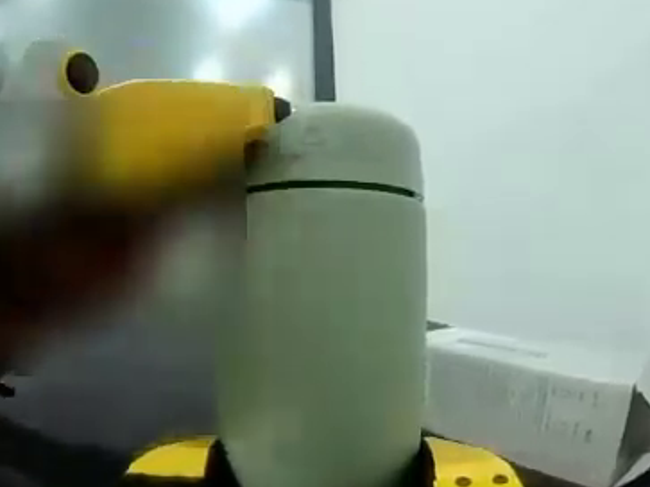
**Need the closer of the white box at 547,401 and the spot at 477,355 to the camera.**
white box at 547,401

**Need the closer of the cup at 323,358 and the spot at 117,63 to the camera.**
cup at 323,358

**Need the closer of the spot at 478,400 and the spot at 348,283 to the camera.**
spot at 348,283

**Need the closer of the spot at 185,135 and the spot at 581,156 to the camera.**
spot at 185,135

